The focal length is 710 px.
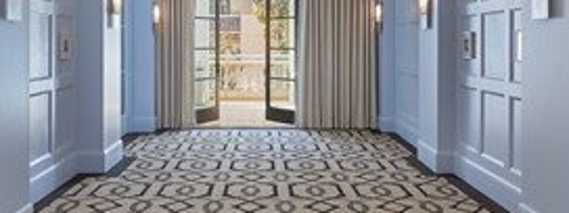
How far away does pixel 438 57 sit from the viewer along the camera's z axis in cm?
669

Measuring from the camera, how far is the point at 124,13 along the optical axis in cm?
958

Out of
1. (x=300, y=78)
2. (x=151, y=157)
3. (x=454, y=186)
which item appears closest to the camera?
(x=454, y=186)

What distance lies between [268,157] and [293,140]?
1343 millimetres

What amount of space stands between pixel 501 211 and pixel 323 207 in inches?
52.0

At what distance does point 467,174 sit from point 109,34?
361 centimetres

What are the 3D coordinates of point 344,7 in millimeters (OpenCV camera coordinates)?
(861, -1440, 10171)

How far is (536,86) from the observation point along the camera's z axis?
4.28m

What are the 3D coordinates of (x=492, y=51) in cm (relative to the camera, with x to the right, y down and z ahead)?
(169, -45, 575)

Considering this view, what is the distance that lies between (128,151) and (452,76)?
12.5ft

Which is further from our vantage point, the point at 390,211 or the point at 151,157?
the point at 151,157

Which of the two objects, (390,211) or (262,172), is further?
(262,172)

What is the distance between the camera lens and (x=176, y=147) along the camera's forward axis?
28.1 ft

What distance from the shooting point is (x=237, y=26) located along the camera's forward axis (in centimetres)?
1366

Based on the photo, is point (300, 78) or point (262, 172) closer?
point (262, 172)

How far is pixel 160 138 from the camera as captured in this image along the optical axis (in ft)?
30.6

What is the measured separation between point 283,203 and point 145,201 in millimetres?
1092

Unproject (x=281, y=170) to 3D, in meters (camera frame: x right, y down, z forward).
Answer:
(-0.03, 0.63, 6.99)

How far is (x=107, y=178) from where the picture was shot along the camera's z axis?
6.53m

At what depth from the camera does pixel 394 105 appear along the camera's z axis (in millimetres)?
9970

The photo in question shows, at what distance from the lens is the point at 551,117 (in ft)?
13.4

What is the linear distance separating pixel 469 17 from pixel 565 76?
98.8 inches

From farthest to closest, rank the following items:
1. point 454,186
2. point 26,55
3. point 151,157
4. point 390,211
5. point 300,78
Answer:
point 300,78 → point 151,157 → point 454,186 → point 390,211 → point 26,55
